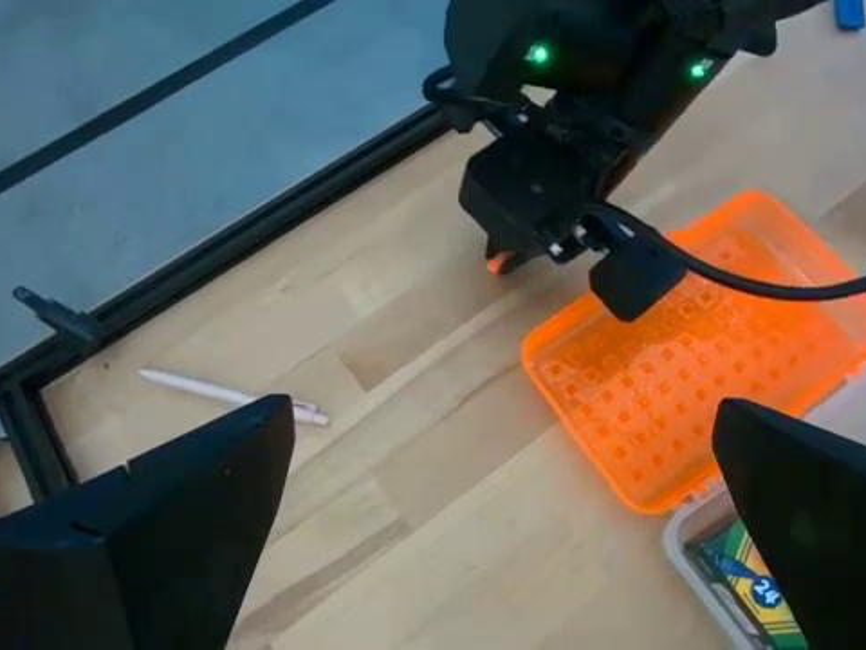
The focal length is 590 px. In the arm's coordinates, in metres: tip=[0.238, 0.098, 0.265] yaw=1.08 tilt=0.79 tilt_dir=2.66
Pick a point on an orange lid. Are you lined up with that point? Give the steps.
Orange lid: at (634, 380)
Going straight down, the gripper lands at: (472, 555)
Offset right in the image: about 0.109 m
Offset up in the image: about 0.109 m
Image right, in the arm's axes = (cos(yaw), sin(yaw)) = (cos(1.08), sin(1.08)) = (0.471, 0.882)
Image up, in the arm's axes = (-sin(yaw), cos(yaw)) = (-0.882, 0.471)
Move = offset right * image right + offset up * image up = 0.109 * (0.471, 0.882) + 0.109 * (-0.882, 0.471) = (-0.045, 0.147) m
New position = tip + move = (0.238, 0.098) + (-0.045, 0.147) = (0.193, 0.245) m
Distance to move = sqrt((-0.045)^2 + 0.147^2) = 0.154 m
Lined up (within 0.02 m)? 0.154 >= 0.02, so no
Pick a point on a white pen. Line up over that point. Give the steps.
White pen: at (181, 381)
Going straight down, the gripper lands at: (472, 555)
Offset right in the image: about -0.203 m
Offset up in the image: about 0.115 m
Image right, in the arm's axes = (cos(yaw), sin(yaw)) = (cos(1.08), sin(1.08)) = (0.471, 0.882)
Image up, in the arm's axes = (-sin(yaw), cos(yaw)) = (-0.882, 0.471)
Move = offset right * image right + offset up * image up = -0.203 * (0.471, 0.882) + 0.115 * (-0.882, 0.471) = (-0.197, -0.125) m
New position = tip + move = (0.238, 0.098) + (-0.197, -0.125) = (0.041, -0.027) m
Distance to move = sqrt((-0.197)^2 + (-0.125)^2) = 0.233 m
Lined up before moving (within 0.02 m)? 0.233 >= 0.02, so no
